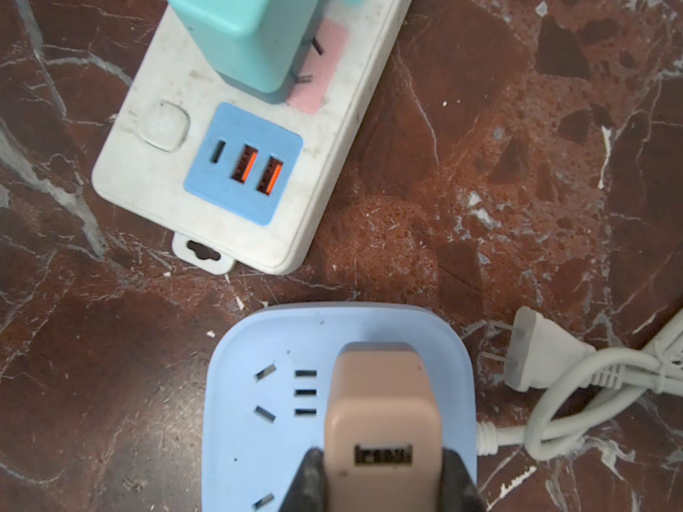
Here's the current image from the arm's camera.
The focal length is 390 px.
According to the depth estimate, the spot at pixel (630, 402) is 157 mm from the camera.
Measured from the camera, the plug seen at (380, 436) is 83 mm away.
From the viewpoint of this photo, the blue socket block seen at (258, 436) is 143 mm away.
